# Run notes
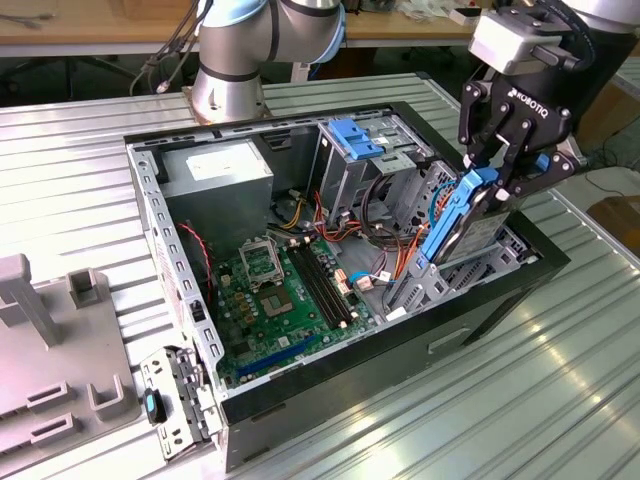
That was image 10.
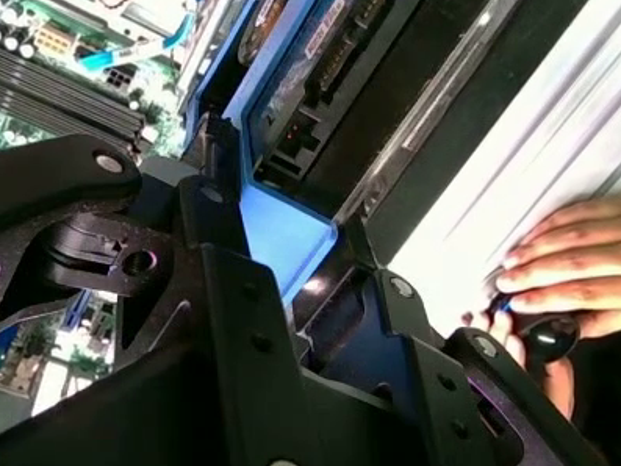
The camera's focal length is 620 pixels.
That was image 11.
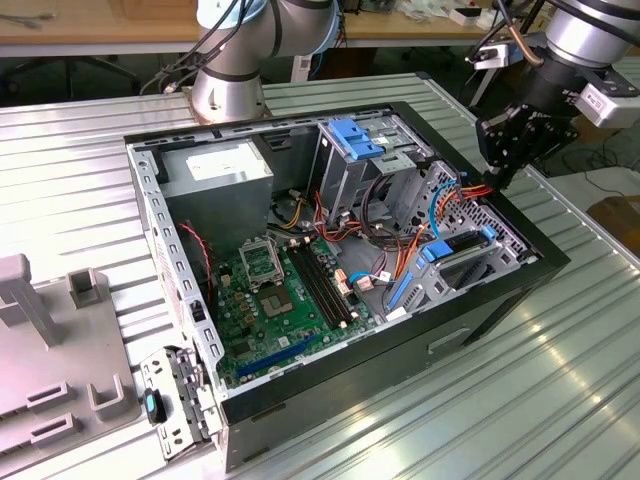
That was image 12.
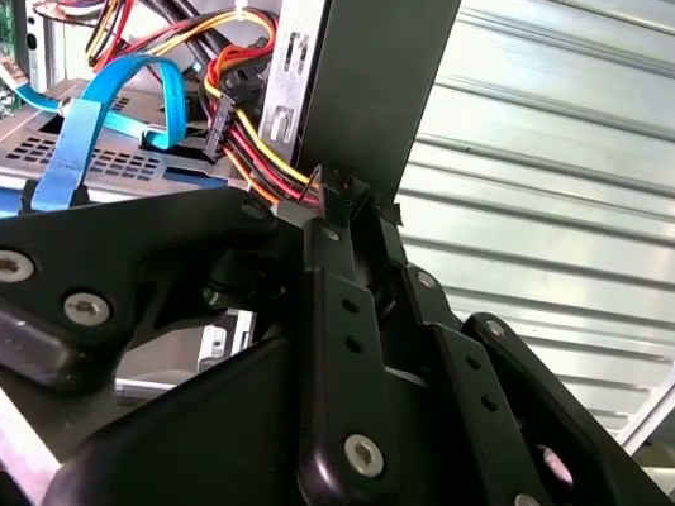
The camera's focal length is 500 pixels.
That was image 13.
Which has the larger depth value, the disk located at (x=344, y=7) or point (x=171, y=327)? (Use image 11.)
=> the disk located at (x=344, y=7)
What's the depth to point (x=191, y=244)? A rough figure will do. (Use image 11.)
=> about 0.10 m
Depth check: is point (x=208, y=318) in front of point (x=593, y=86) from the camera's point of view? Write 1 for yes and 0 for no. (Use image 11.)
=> 1
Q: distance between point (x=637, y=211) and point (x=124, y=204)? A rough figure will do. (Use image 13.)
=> about 0.41 m
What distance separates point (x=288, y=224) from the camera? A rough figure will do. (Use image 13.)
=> about 0.12 m
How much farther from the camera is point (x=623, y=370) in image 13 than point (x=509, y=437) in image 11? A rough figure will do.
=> 0.38 m
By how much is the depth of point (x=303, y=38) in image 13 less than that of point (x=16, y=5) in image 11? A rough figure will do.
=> 0.17 m
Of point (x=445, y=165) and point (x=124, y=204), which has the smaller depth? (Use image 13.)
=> point (x=124, y=204)
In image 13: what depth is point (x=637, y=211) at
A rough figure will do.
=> about 0.40 m
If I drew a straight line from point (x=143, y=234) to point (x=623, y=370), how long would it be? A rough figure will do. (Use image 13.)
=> about 0.53 m
